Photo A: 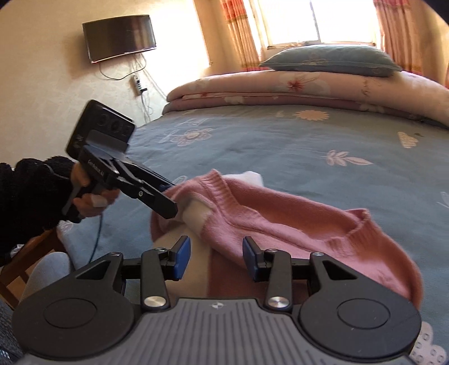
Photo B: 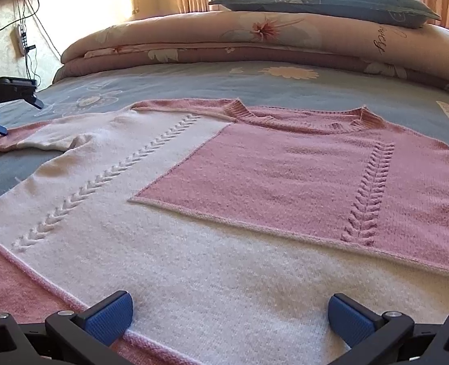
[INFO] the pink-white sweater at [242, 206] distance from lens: 8.4 inches
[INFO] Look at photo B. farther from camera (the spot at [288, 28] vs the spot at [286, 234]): the spot at [288, 28]
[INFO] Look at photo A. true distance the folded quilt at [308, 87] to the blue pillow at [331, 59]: 7.4 inches
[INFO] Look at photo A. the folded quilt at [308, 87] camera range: 29.9 inches
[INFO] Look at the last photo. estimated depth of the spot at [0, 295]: 5.9 inches
